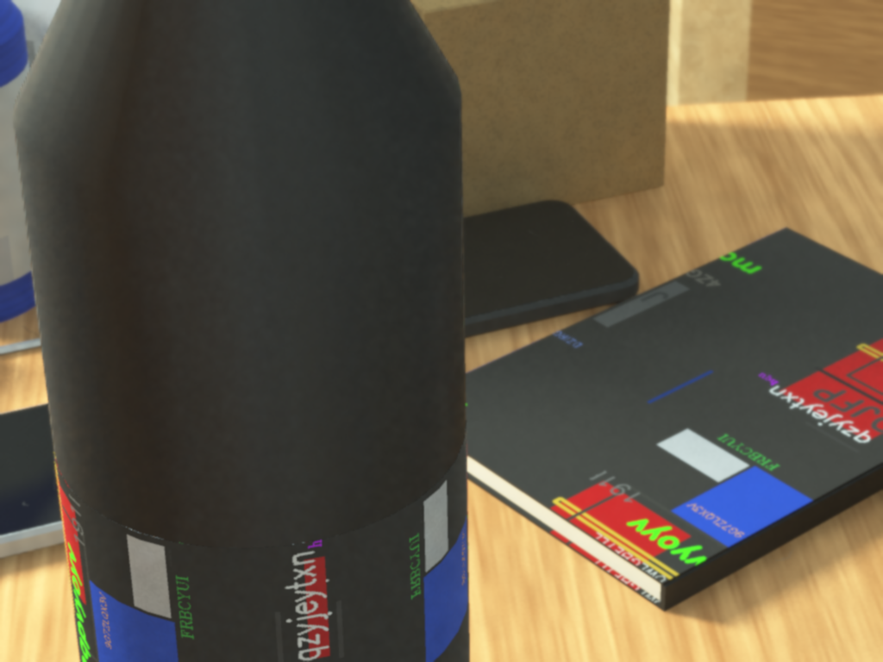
Prompt: How far from the camera would you say the book near [693, 417] is?
Response: 76.1 centimetres, roughly.

Prompt: How far from the camera would you say the point at [536, 497] is?
Response: 72.3 centimetres, roughly.

Prompt: How far from the camera would you say the point at [42, 117] is?
Response: 43.7 centimetres, roughly.

Prompt: How far from the camera would you say the point at [672, 15] is?
Response: 263.7 centimetres, roughly.

Prompt: How far from the camera would you say the point at [637, 120] is?
Response: 90.1 centimetres, roughly.

Prompt: How far from the camera would you say the point at [313, 594] is?
Response: 46.9 centimetres, roughly.

Prompt: What is the distance between the camera and the point at [422, 459]?
Response: Its depth is about 47.1 centimetres.

Prompt: Range to the point at [368, 207]?
Response: Roughly 43.1 centimetres from the viewpoint.

